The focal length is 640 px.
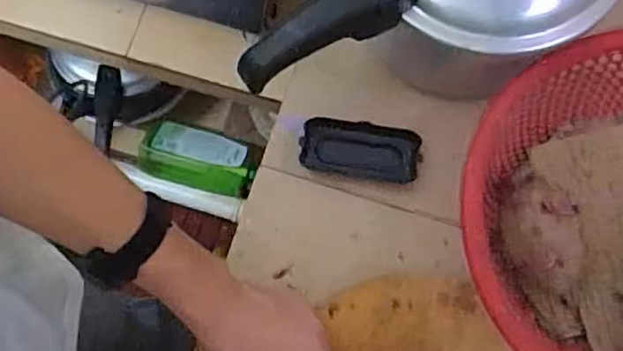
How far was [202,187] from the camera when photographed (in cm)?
128.0

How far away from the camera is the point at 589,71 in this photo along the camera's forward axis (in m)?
0.566

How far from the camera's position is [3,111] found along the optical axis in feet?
1.166

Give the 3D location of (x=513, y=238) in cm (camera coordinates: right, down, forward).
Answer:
(17.1, 5.3, 54.3)

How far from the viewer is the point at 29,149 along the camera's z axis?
367mm

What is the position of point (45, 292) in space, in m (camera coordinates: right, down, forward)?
(-0.213, 0.094, 0.515)

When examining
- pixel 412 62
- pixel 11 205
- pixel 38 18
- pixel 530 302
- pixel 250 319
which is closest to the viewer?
pixel 11 205

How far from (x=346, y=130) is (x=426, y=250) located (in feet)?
0.442

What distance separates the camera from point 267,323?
0.478 m

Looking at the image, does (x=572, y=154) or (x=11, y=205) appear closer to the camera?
(x=11, y=205)

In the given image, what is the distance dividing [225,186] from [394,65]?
710 mm

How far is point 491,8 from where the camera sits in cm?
49.4

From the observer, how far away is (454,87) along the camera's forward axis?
0.620 meters

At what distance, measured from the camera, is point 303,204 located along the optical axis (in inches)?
23.95

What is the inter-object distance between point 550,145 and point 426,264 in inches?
6.18

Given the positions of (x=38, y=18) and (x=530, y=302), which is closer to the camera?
(x=530, y=302)

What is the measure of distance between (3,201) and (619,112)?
0.528 metres

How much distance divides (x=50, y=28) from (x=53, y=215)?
43.8cm

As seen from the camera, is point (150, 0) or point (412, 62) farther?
point (150, 0)

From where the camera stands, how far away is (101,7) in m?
0.775

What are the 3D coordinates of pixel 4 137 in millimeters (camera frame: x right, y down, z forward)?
(-169, -21, 354)

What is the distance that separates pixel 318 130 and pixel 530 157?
19.6 cm

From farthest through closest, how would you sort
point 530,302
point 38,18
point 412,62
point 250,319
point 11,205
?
point 38,18
point 412,62
point 530,302
point 250,319
point 11,205
